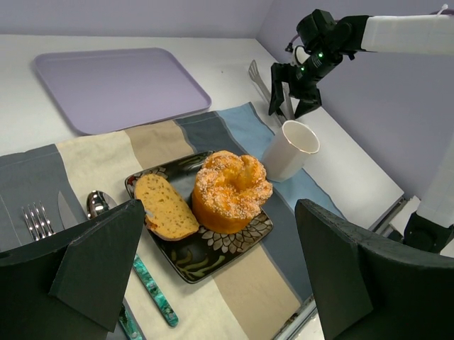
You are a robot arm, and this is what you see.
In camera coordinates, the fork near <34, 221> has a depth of 0.352 meters.
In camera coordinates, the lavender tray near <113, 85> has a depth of 0.562 meters.
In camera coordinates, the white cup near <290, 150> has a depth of 0.497 meters.
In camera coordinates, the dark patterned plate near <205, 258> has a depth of 0.406 meters.
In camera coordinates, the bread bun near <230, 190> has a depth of 0.433 meters.
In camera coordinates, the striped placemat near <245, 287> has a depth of 0.411 meters.
